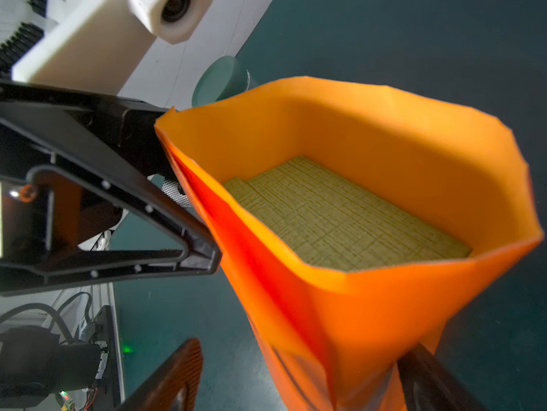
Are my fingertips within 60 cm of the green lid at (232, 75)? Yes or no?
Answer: yes
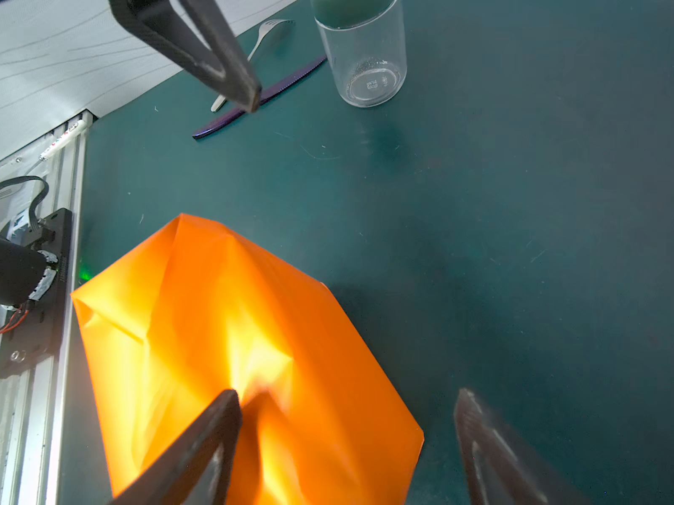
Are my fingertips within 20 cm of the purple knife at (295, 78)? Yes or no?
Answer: no
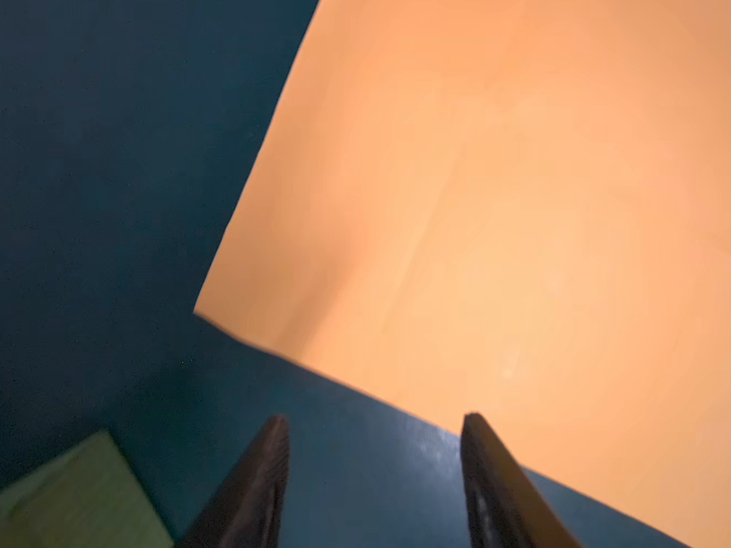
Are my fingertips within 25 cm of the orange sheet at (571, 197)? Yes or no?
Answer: yes
